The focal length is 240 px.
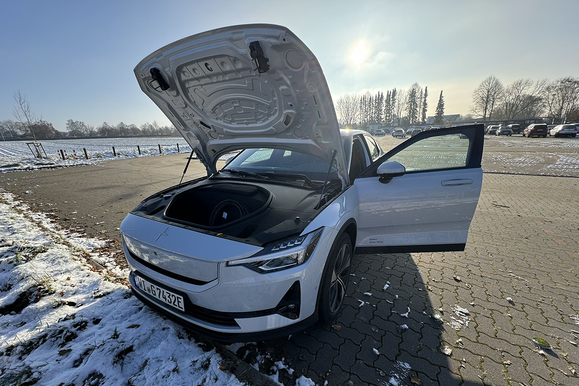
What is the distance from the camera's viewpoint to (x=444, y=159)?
283 cm

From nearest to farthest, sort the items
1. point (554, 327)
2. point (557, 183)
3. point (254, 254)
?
point (254, 254) < point (554, 327) < point (557, 183)

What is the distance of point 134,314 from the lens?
2.16m

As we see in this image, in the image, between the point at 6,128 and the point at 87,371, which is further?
the point at 6,128

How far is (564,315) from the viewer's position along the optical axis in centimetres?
224

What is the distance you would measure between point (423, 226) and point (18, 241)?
5600mm

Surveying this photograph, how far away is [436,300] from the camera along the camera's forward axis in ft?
8.11

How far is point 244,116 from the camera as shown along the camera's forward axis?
2.58 m

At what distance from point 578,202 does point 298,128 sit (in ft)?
24.2

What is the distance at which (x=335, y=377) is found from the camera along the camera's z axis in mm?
1672

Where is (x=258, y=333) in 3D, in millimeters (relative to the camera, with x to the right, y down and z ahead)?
(-205, 925, 1558)

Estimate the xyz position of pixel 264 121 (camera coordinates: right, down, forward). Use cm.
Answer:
(-27, -77, 253)

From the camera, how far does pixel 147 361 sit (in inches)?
67.6

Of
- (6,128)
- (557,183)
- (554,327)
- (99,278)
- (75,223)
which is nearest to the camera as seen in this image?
(554,327)

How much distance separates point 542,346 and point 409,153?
206cm

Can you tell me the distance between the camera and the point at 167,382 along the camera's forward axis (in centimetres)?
158

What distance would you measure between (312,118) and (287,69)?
0.50 m

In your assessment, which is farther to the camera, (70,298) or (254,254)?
(70,298)

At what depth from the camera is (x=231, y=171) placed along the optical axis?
311 cm

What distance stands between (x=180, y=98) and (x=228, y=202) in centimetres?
123

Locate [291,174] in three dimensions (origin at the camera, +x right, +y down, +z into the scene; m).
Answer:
(0.02, -0.22, 2.82)

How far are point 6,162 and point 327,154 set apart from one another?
20796mm

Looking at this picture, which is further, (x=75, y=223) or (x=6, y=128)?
(x=6, y=128)
